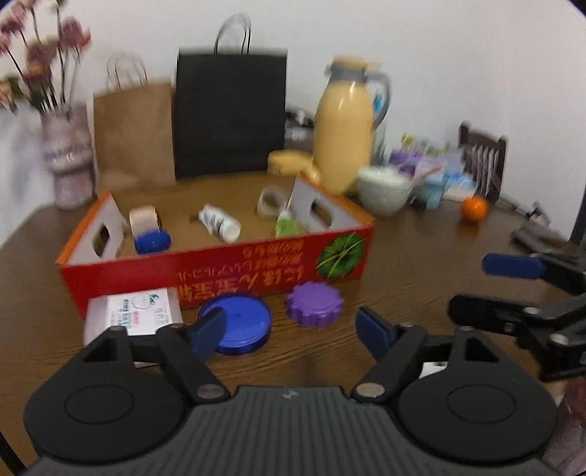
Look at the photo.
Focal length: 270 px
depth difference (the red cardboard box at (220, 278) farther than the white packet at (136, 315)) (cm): 6.4
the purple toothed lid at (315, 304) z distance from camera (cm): 25.1
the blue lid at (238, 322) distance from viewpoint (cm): 22.7
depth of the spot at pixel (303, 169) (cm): 52.1
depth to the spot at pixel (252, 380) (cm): 19.1
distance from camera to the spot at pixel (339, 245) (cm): 28.0
